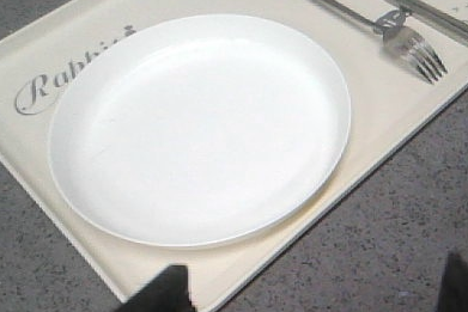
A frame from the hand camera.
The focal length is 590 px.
the plate est. width: 18 cm
estimated 3D distance, the shiny silver fork at (406, 44) to the plate at (204, 128): 15 cm
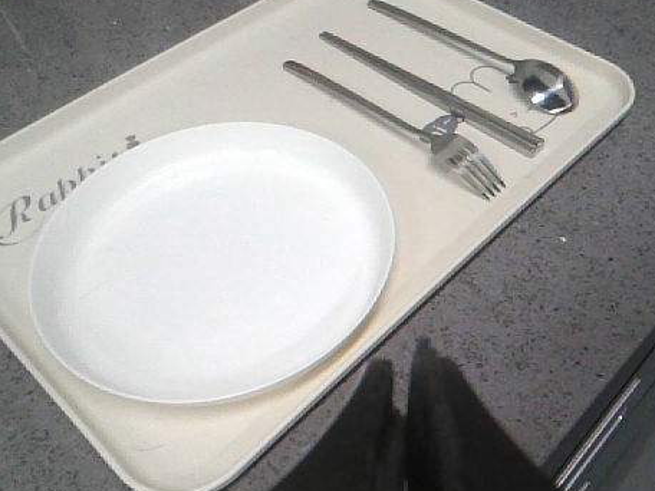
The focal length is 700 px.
estimated 3D distance, the shiny silver fork at (456, 151) to the spoon at (537, 79): 9 cm
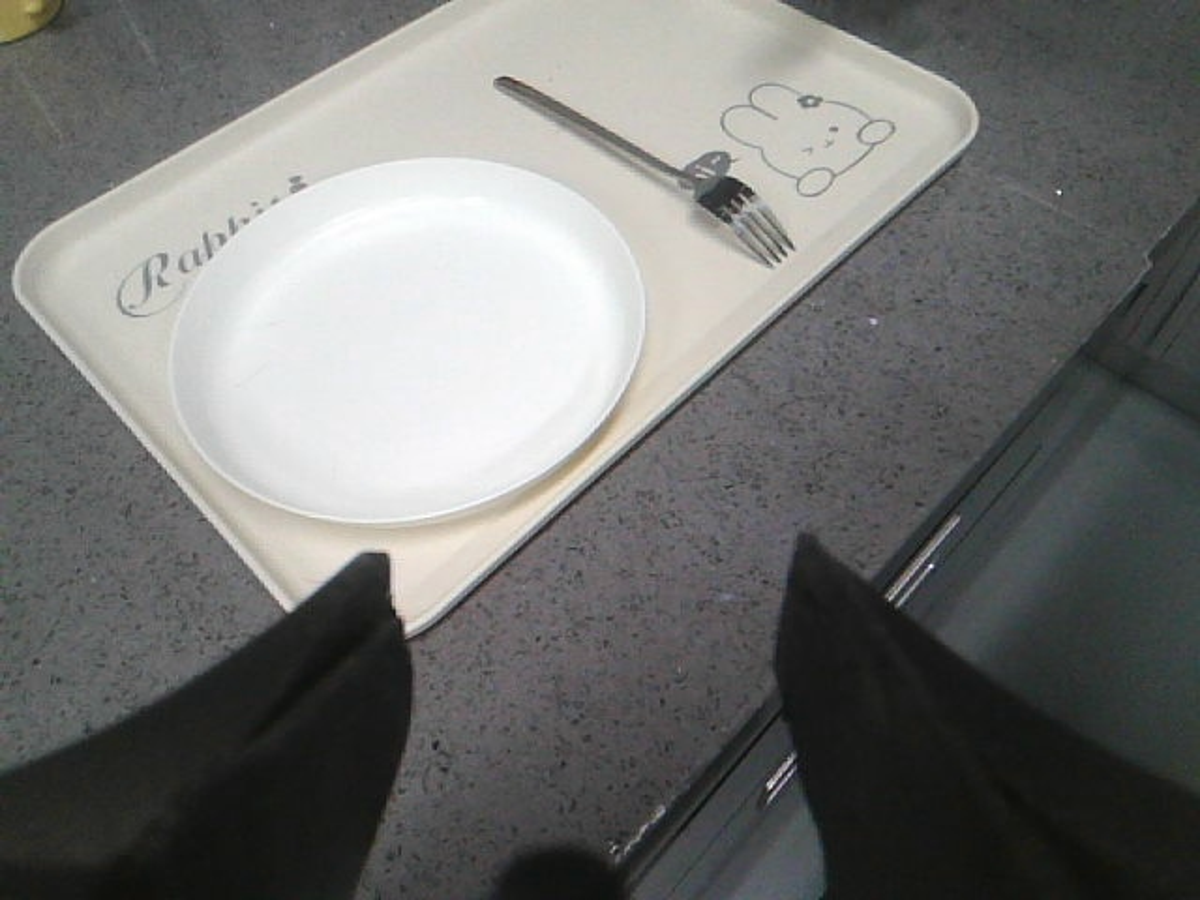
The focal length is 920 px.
estimated 3D distance, the shiny silver fork at (722, 195) to the plate at (415, 336): 14 cm
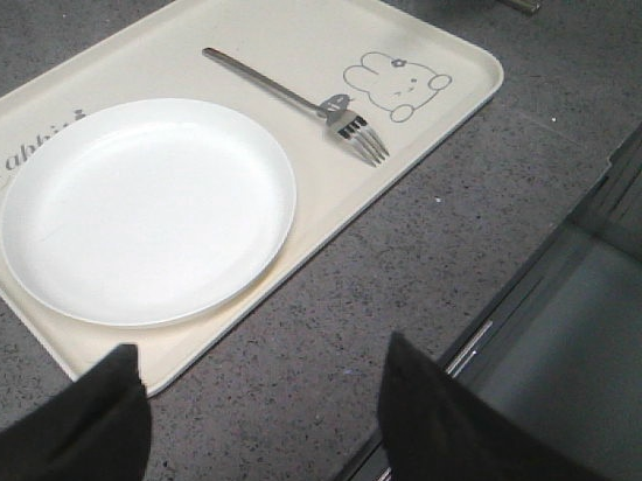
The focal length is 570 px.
estimated 3D distance, the plate at (153, 209) to the shiny silver fork at (342, 122): 14 cm
